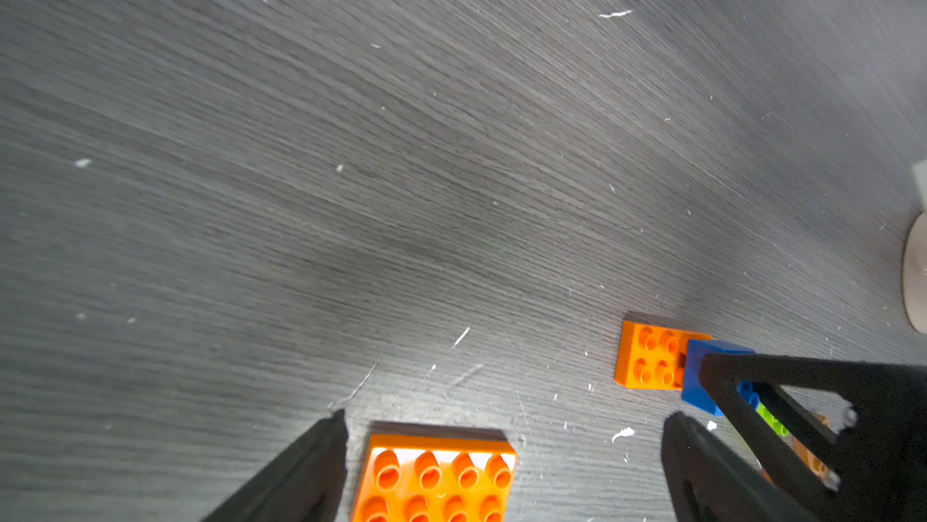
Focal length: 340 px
(1) To center the gripper on the blue lego brick at column 692, row 393, go left or right?
Solution: right
(2) To center the gripper on the orange brick at column 434, row 487, go left or right?
Solution: left
(3) What is the depth gap between the gripper fingertips and the blue lego brick at column 692, row 393, along the approach direction only? I need it in mm.
Solution: 65 mm
(4) In gripper-forward terms, how far away is the orange brick at column 434, row 487 from the tips? I need it in mm.
Solution: 17 mm
